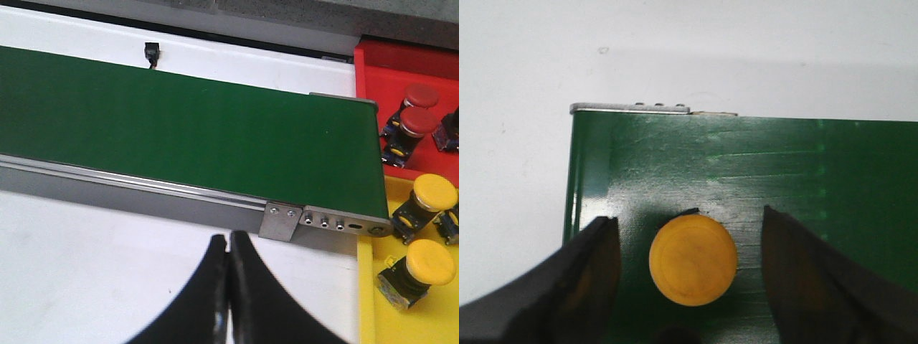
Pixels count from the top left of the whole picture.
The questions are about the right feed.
Input: How do the spot at (834, 307) and the green belt at (803, 186) compare, which is closer to the camera? Reply in plain English.
Output: Pretty sure it's the spot at (834, 307).
Input: What's the depth to the spot at (498, 294), in centimeters? Reply in plain English.
Output: Depth: 7 cm.
Input: Now find how far the spot at (708, 41) is from the green belt at (803, 186). Answer in centimeters. Reply in plain English.
Output: Looks like 16 cm.
Input: Which is farther out, the spot at (708, 41) or the spot at (847, 194)? Reply in plain English.
Output: My answer is the spot at (708, 41).
Input: Distance from camera: which is greater, the spot at (557, 146) or the spot at (575, 313)? Reply in plain English.
Output: Probably the spot at (557, 146).
Input: What's the spatial distance between the spot at (593, 60) and the spot at (834, 307), in centimeters? Reply in plain English.
Output: Roughly 28 cm in a straight line.
Input: Where along the depth axis is the spot at (593, 60), counting from the camera, in centimeters? Reply in plain English.
Output: Depth: 31 cm.
